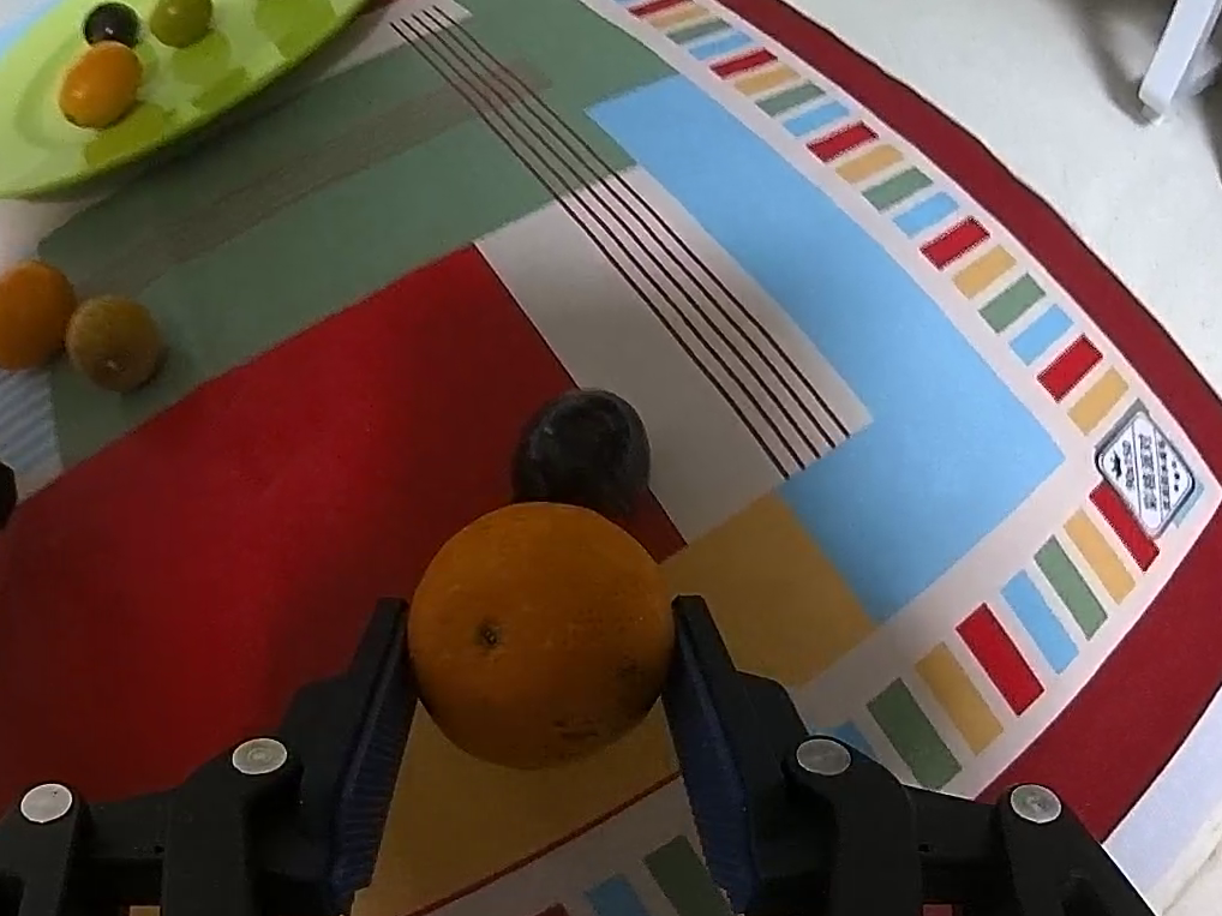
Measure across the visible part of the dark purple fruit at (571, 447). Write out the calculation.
Actual size ~ 2.5 cm
Edge pixels: (520, 438), (649, 461)
Size in pixels = sqrt((649 - 520)**2 + (461 - 438)**2) = 131 px
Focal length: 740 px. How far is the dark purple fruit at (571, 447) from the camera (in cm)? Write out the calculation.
Depth = focal length * actual size / size in pixels = 740 * 2.5 / 131 = 14.1 cm
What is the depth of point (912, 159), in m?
0.200
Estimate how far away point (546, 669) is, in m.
0.094
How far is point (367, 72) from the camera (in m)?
0.242
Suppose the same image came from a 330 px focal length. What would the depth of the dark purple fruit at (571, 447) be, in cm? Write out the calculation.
Depth = focal length * actual size / size in pixels = 330 * 2.5 / 131 = 6.3 cm
